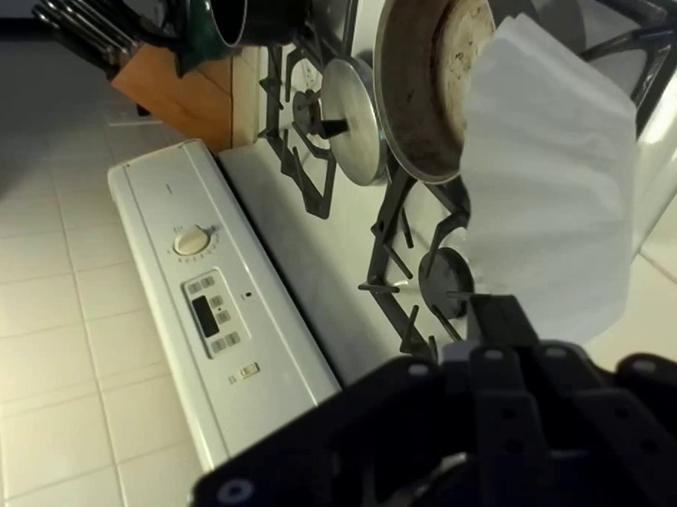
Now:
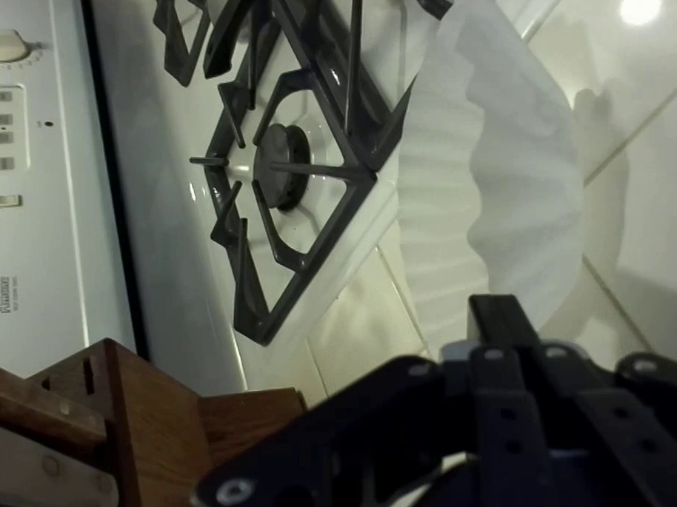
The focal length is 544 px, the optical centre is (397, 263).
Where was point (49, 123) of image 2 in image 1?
[248, 294]
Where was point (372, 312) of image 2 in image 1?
hidden
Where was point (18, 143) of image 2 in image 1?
[234, 318]
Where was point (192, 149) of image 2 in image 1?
[354, 277]
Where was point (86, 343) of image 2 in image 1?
hidden
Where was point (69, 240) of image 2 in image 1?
[302, 389]
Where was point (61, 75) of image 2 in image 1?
[239, 248]
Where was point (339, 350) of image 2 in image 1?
hidden
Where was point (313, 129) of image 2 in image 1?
[471, 255]
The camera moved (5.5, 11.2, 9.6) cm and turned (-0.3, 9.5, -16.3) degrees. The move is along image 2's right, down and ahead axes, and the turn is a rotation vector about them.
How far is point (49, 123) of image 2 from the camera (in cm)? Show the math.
Same point in image 1: (248, 294)
Lens distortion: small
Corrected for the turn = (248, 294) rotated by (0.3, -9.5, 16.3) degrees = (144, 234)
Parallax in y = 234 - 123 = 111 px
Pixels from centre = 234 - 263 = -29 px
Depth = (focal length × move down - pixels from centre × move ahead) / parallax = (544 × 11.2 - (-29) × 9.6) / 111 = (6092.8 - (-278.4)) / 111 = 6371.2 / 111 = 57.4 cm
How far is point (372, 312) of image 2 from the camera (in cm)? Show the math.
Same point in image 1: hidden, so can't triangulate
Depth ≈ 36.6 cm
